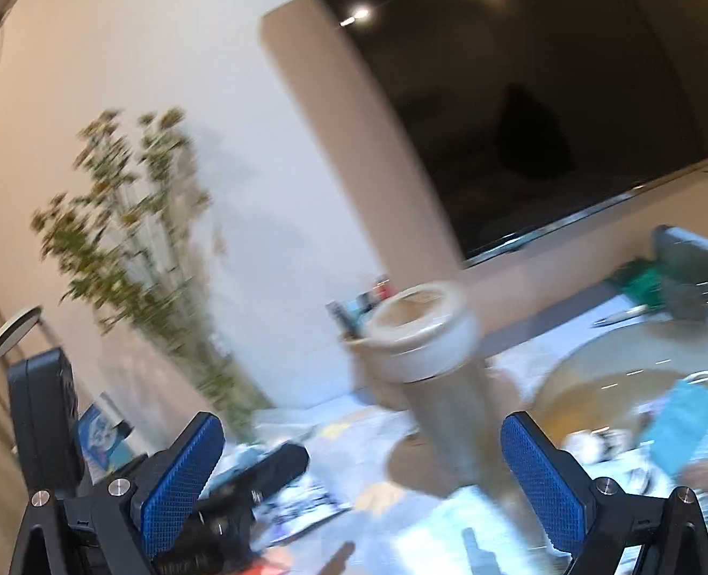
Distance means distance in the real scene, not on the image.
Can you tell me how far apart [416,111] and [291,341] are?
367 mm

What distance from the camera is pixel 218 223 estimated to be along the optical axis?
1.418 ft

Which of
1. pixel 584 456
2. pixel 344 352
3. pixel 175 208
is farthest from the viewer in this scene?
pixel 344 352

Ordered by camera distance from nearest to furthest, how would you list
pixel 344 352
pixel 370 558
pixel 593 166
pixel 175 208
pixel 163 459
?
pixel 163 459
pixel 370 558
pixel 593 166
pixel 175 208
pixel 344 352

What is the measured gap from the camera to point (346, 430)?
420 millimetres

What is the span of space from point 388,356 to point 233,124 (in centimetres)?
37.0

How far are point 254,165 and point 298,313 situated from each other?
221 mm

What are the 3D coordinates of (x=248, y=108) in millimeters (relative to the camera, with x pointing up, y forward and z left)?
(239, 374, 139)

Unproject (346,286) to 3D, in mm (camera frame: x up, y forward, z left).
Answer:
(1, 462, 10)

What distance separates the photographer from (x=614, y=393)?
23.9 cm

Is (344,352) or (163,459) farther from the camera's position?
(344,352)

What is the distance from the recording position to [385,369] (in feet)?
0.648

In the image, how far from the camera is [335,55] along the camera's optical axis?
346 mm

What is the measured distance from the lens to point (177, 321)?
1.331 feet

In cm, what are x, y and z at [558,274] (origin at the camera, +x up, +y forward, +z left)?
(2.7, 43.4, -31.2)

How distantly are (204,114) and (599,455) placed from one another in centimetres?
58.4

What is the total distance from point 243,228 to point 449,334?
346 mm

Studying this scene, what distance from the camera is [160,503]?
0.187 feet

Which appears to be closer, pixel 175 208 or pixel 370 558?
pixel 370 558

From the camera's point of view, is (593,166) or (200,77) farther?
(200,77)

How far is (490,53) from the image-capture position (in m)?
0.251

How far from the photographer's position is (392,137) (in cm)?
38.6

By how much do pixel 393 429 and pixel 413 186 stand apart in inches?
12.24
